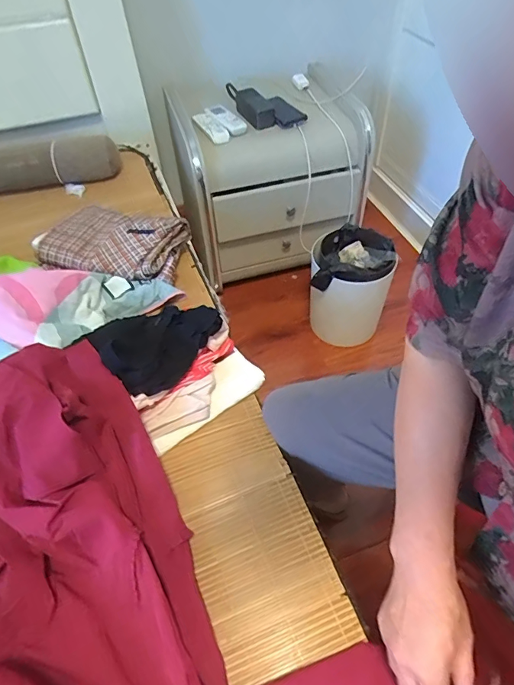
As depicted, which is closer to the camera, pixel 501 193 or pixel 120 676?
pixel 501 193

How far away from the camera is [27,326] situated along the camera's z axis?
57.8cm

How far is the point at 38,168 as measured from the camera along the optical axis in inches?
42.35

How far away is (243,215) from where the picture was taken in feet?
3.708

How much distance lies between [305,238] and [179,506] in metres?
0.900

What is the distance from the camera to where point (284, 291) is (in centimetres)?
136.9

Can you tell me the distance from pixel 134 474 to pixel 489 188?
48.2 centimetres

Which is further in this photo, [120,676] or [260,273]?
[260,273]

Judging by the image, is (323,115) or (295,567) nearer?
(295,567)

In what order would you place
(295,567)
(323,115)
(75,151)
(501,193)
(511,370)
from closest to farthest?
(501,193) → (511,370) → (295,567) → (75,151) → (323,115)

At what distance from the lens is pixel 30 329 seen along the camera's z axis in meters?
0.577

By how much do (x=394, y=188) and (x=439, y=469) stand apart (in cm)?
125.0

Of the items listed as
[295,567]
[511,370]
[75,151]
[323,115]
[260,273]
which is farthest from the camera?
[260,273]

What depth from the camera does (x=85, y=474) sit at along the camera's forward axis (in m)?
0.512

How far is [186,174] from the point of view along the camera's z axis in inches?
56.12

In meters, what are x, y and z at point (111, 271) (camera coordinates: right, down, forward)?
(-0.256, -0.125, 0.760)

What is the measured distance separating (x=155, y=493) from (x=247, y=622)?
18.0 centimetres

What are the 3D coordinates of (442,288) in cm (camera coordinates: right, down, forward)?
(15.0, -4.3, 34.6)

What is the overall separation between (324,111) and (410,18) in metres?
0.437

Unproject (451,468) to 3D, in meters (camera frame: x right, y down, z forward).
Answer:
(0.177, 0.115, 0.388)

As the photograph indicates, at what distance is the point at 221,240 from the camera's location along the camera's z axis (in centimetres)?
116.8

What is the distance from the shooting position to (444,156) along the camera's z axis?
4.601 feet

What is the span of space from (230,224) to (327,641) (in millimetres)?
936
